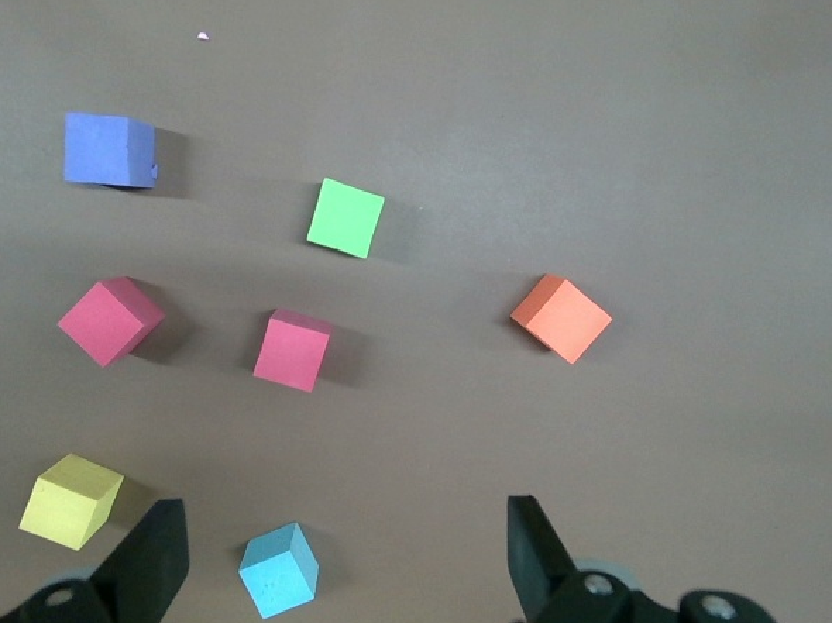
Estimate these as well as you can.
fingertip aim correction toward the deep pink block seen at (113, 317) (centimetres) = left by 24.1; up by 0.7
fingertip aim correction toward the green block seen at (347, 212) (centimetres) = left by 1.9; up by 10.5
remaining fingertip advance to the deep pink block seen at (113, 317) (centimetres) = 35.5
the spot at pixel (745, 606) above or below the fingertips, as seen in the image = below
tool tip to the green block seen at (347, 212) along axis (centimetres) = 35.2
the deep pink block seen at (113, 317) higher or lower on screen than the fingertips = higher
